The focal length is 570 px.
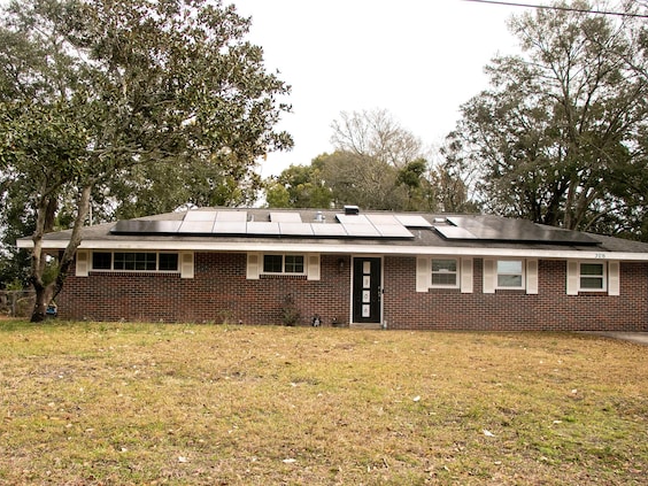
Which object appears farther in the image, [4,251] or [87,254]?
[4,251]

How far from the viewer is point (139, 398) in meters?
6.18

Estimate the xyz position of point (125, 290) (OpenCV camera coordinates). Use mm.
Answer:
(-5128, 1220, 14903)

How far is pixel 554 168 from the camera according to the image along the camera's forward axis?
26.5m

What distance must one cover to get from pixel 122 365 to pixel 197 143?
259 inches

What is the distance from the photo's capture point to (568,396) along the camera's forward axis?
6.81m

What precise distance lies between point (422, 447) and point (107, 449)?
2.59m

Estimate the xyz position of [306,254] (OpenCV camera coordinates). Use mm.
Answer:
(-471, 306, 15203)

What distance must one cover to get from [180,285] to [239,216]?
3.30 meters

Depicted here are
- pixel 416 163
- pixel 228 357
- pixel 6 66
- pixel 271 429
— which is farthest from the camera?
pixel 416 163

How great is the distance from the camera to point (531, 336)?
13.8m

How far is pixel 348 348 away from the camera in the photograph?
10.3 meters

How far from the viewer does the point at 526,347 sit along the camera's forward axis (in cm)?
1135

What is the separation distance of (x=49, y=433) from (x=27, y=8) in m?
24.3

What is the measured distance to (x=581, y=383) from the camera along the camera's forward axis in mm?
7679

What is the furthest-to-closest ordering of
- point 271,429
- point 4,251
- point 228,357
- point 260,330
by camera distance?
point 4,251 > point 260,330 > point 228,357 > point 271,429

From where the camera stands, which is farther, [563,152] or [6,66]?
[563,152]

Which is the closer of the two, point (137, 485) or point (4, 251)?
point (137, 485)

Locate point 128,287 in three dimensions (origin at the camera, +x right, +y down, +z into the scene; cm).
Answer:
(-507, 116, 1492)

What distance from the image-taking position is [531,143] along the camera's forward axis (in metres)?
29.2

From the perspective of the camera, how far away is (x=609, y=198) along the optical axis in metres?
29.6

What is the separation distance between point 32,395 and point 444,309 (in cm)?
1123

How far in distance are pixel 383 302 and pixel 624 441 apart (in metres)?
10.3
